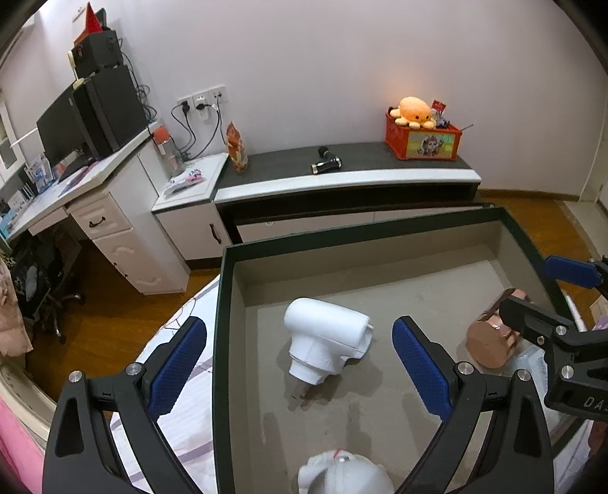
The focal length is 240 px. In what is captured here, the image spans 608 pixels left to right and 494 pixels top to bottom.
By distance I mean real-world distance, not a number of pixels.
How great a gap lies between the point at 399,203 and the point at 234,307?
87.7cm

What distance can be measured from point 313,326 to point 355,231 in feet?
0.277

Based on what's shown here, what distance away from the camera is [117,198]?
25.71 inches

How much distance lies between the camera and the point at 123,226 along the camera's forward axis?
0.722 meters

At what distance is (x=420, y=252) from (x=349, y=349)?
4.91 inches

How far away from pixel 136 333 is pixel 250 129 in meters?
1.175

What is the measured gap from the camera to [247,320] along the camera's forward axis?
19.0 centimetres

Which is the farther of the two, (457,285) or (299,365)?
(457,285)

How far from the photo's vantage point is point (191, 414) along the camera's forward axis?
0.140 metres

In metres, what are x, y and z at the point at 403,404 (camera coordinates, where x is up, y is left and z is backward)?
(-0.113, -0.073, -0.133)

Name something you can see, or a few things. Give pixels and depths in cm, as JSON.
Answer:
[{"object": "white fitting", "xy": [326, 345], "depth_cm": 13.2}]

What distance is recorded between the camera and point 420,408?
12.8cm

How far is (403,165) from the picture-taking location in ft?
3.001

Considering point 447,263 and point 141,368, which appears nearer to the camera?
point 141,368

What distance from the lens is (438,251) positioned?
0.669 ft

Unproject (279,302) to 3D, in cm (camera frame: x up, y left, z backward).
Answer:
(-4.8, 2.1, -20.3)

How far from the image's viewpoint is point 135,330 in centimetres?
95.5

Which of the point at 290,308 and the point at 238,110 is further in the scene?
the point at 238,110
